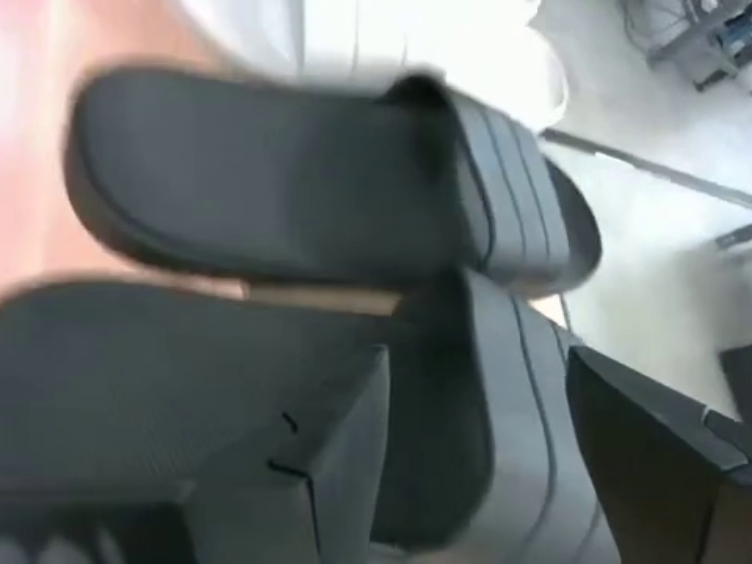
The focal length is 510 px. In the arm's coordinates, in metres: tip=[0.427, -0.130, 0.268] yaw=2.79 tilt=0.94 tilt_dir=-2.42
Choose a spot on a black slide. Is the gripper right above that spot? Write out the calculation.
Black slide: pixel (245, 180)
Where the gripper would land: (329, 423)
Gap right in the picture ≈ -0.043 m
Gap up in the picture ≈ 0.088 m
Picture right, in the arm's axes = (cos(yaw), sin(yaw)) = (cos(2.79), sin(2.79)) = (-0.939, 0.344)
Picture up, in the arm's axes = (-sin(yaw), cos(yaw)) = (-0.344, -0.939)
Move = gap right * picture right + gap up * picture up = -0.043 * (-0.939, 0.344) + 0.088 * (-0.344, -0.939) = (0.010, -0.097) m
Goal = tip + move = (0.427, -0.130) + (0.010, -0.097) = (0.437, -0.227) m
Length of the move = sqrt(0.010^2 + (-0.097)^2) = 0.098 m
Lined up (within 0.02 m)? 0.098 >= 0.02, so no
